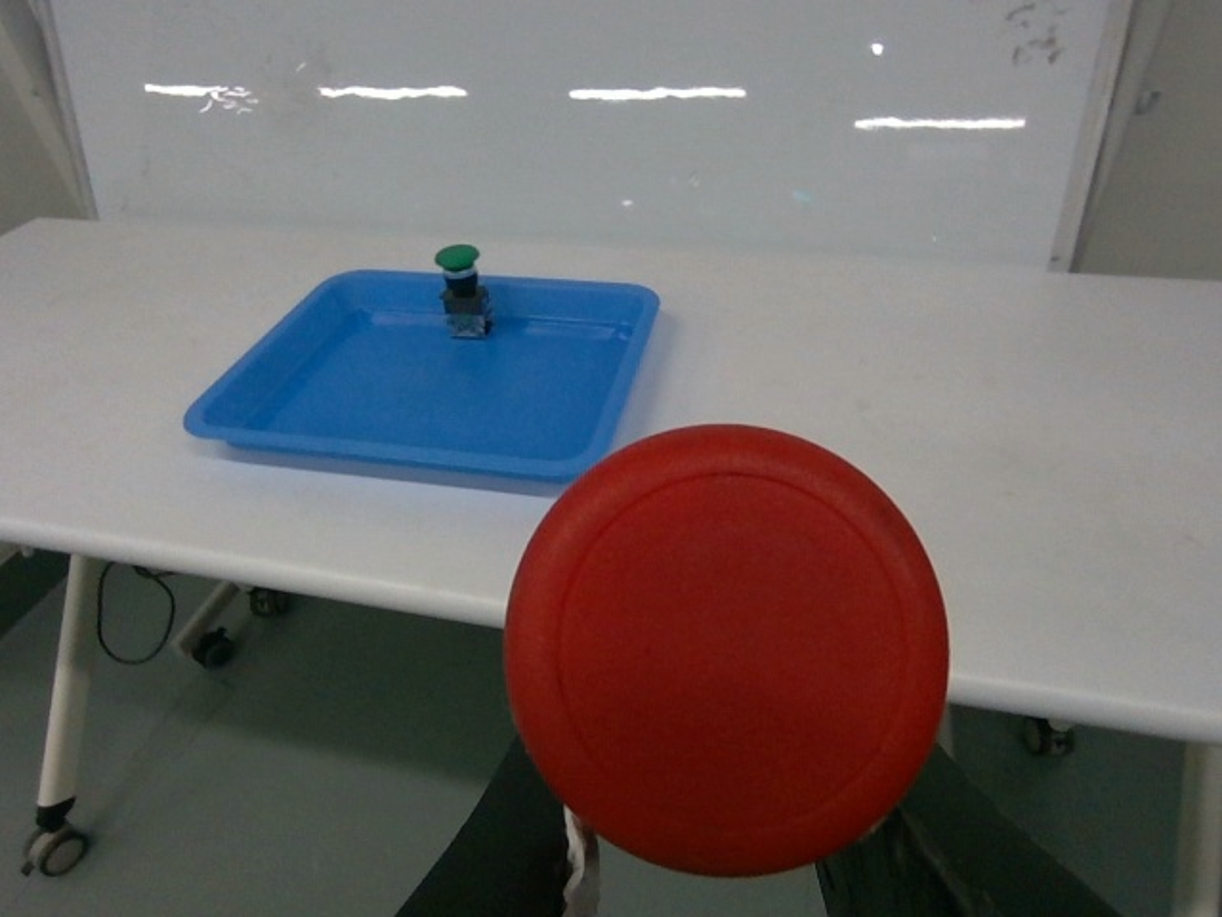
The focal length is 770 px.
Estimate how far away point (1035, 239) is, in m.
0.742
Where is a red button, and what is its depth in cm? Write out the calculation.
Location: (726, 652)
Opposite edges: (726, 425), (726, 874)
Apparent span = 874 - 425 = 449 px
Actual span: about 3.8 cm
Depth = focal length * actual span / apparent span = 770 * 3.8 / 449 = 6.5 cm
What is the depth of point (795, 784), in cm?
6.2
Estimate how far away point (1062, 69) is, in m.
0.683
